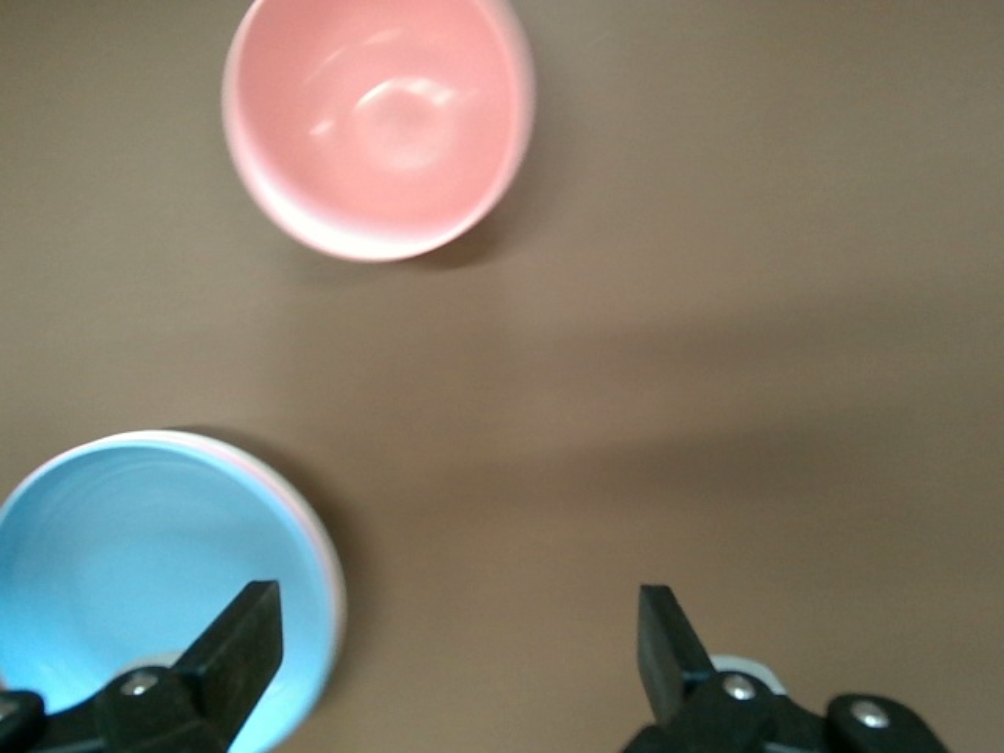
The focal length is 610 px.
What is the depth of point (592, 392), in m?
0.338
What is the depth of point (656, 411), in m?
0.337
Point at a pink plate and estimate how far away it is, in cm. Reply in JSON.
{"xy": [378, 116], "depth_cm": 31.7}
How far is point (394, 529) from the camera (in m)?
0.359
